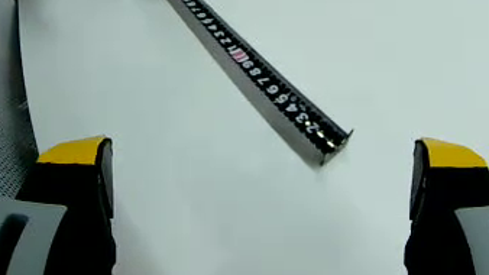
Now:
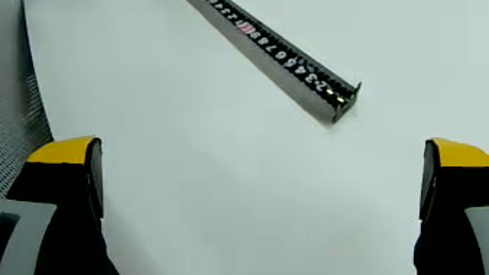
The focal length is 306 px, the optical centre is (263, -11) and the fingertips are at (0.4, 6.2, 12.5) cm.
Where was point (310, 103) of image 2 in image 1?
[299, 143]
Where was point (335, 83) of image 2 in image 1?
[327, 126]
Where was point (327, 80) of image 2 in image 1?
[319, 121]
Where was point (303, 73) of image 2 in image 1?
[294, 111]
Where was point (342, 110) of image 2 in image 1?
[330, 156]
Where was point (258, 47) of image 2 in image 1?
[249, 78]
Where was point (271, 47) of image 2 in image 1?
[263, 79]
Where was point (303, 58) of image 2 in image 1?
[295, 95]
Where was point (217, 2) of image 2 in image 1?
[211, 22]
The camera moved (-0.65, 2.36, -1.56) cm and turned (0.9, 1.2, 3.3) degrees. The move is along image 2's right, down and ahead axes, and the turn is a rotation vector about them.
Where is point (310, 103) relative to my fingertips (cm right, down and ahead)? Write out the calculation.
Match in image 1: (299, 143)
Lens distortion: too large to triangulate
Depth by eye ≈ 19.7 cm
Right of the camera ≈ 3.2 cm
Down from the camera ≈ 7.7 cm
Offset = (right, down, depth) - fingertips = (3.2, 7.7, 19.7) - (0.4, 6.2, 12.5) = (2.8, 1.5, 7.2) cm
Would closing now pinch that exact spot? no
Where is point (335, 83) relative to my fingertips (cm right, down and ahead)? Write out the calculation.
Match in image 1: (327, 126)
Lens distortion: too large to triangulate
Depth by eye ≈ 19.4 cm
Right of the camera ≈ 4.8 cm
Down from the camera ≈ 6.3 cm
Offset = (right, down, depth) - fingertips = (4.8, 6.3, 19.4) - (0.4, 6.2, 12.5) = (4.4, 0.1, 6.9) cm
Would closing now pinch that exact spot? no
